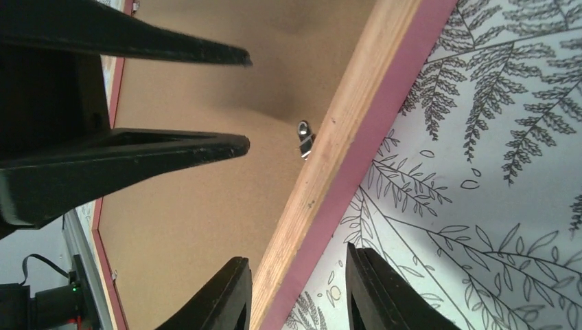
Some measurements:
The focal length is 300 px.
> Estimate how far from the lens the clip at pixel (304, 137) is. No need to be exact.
The clip at pixel (304, 137) has a depth from the camera of 13cm.
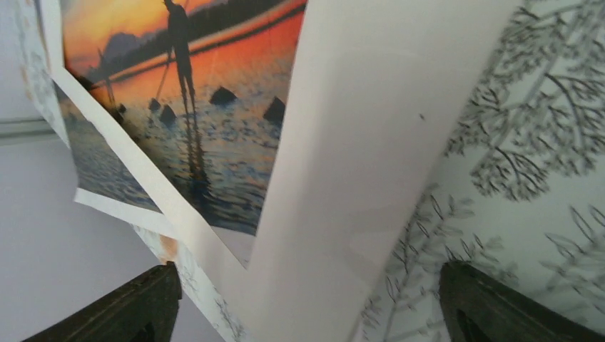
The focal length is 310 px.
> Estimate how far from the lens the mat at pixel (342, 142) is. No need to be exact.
The mat at pixel (342, 142) has a depth from the camera of 11cm.
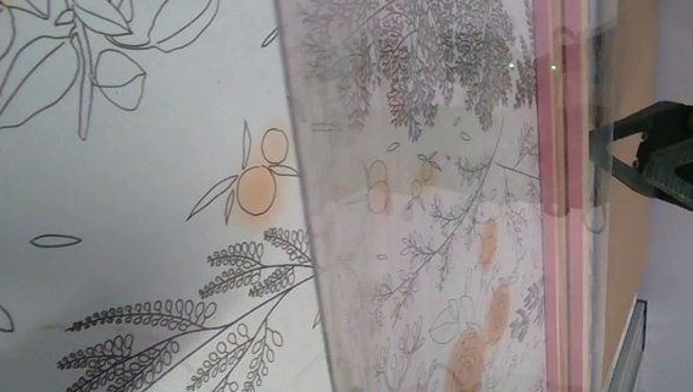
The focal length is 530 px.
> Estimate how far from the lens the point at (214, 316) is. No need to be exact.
The point at (214, 316) has a depth from the camera of 11cm.
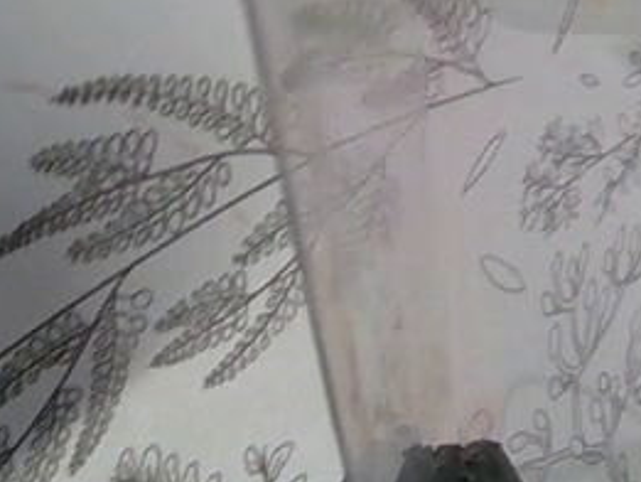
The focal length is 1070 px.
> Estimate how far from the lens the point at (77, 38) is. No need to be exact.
The point at (77, 38) has a depth from the camera of 9cm.
